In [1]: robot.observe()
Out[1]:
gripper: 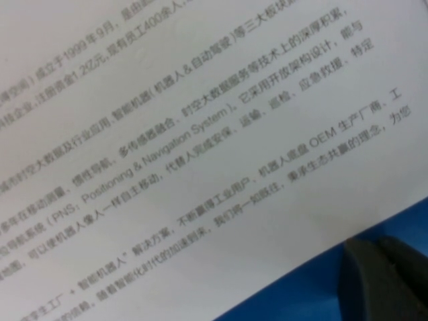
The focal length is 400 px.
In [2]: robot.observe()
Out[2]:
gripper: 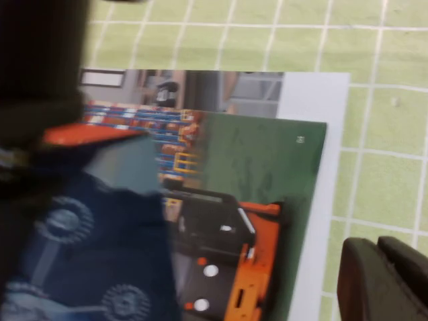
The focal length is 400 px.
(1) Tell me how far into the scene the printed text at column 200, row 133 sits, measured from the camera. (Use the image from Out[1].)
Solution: The scene depth at the printed text at column 200, row 133 is 109 mm.
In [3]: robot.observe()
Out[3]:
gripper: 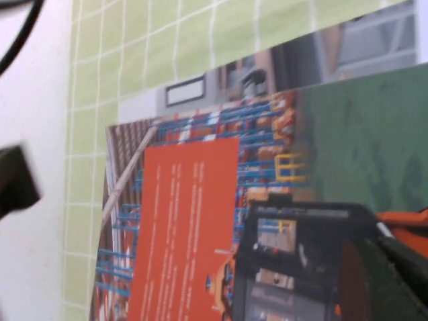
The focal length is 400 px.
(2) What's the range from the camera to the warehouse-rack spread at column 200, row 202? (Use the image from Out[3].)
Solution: In camera coordinates, the warehouse-rack spread at column 200, row 202 has a depth of 290 mm.
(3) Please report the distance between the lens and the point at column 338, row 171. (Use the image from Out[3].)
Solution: Looking through the camera, the point at column 338, row 171 is about 219 mm away.
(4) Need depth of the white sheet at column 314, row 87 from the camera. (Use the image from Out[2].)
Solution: The scene depth at the white sheet at column 314, row 87 is 316 mm.
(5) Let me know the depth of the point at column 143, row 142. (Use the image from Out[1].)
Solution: The estimated depth of the point at column 143, row 142 from the camera is 110 mm.
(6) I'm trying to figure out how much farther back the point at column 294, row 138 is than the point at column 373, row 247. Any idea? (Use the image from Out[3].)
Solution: How much farther the point at column 294, row 138 is than the point at column 373, row 247 from the camera: 139 mm.
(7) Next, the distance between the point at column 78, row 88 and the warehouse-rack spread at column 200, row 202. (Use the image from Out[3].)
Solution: A straight line from the point at column 78, row 88 to the warehouse-rack spread at column 200, row 202 would be 269 mm long.
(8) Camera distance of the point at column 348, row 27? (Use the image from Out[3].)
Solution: The distance between the lens and the point at column 348, row 27 is 229 mm.
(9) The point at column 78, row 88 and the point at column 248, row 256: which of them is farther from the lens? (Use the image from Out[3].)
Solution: Of the point at column 78, row 88 and the point at column 248, row 256, the one with the larger depth is the point at column 78, row 88.
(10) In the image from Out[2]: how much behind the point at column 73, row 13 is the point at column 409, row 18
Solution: Relative to the point at column 73, row 13, the point at column 409, row 18 is further back by 210 mm.
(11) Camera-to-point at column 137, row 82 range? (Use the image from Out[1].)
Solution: The range from the camera to the point at column 137, row 82 is 109 mm.
